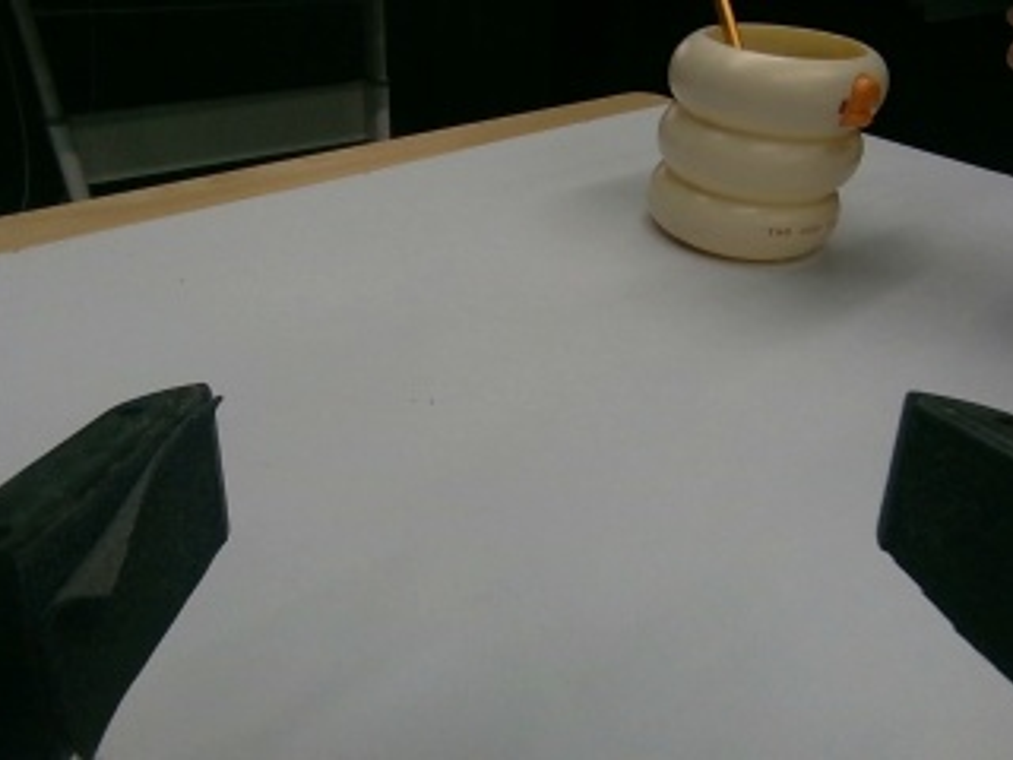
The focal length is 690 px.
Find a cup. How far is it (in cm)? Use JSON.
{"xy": [770, 144], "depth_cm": 32.2}
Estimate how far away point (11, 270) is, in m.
0.326
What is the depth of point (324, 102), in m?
1.740
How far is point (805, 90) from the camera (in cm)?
30.4
